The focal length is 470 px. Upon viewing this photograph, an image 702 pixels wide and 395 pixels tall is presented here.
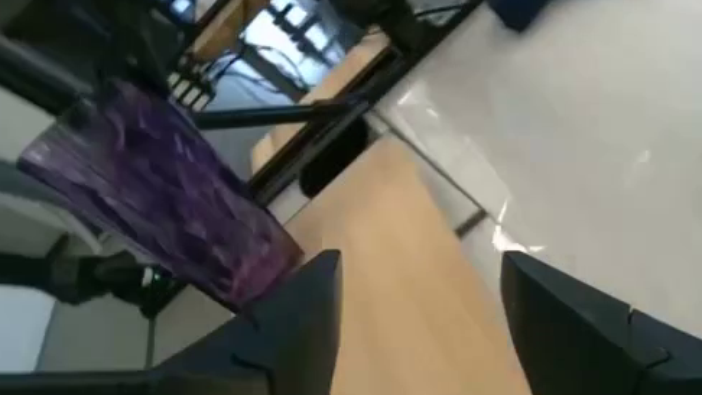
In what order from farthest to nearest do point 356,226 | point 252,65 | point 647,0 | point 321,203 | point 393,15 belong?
point 252,65, point 393,15, point 647,0, point 321,203, point 356,226

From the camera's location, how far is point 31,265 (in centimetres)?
71.2

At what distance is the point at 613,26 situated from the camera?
45.6 cm

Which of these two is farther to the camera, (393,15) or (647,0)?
(393,15)

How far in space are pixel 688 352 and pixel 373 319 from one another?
9.56 inches

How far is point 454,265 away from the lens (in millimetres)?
269

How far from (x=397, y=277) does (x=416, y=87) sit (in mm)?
410

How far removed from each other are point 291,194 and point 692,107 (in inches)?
20.94

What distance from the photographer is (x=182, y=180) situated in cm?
28.3

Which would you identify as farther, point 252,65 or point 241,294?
point 252,65

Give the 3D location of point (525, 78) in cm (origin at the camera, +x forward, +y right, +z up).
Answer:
(50.8, 19.5, 13.2)

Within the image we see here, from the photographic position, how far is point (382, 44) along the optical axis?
29.67 inches

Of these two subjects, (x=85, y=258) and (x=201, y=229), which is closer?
(x=201, y=229)

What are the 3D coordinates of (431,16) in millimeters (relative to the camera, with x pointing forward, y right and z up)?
(647, 113, 253)

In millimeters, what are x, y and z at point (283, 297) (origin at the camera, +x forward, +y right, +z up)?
(84, -11, -17)

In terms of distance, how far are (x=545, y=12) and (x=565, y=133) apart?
0.190m

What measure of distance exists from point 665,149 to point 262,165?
0.629 meters

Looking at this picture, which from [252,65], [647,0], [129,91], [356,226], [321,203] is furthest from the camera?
[252,65]

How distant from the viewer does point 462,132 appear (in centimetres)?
53.8

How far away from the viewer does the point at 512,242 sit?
0.421 metres

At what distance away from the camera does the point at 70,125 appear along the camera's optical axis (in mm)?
252

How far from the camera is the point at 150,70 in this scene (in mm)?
277

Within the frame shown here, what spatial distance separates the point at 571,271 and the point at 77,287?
2.279ft
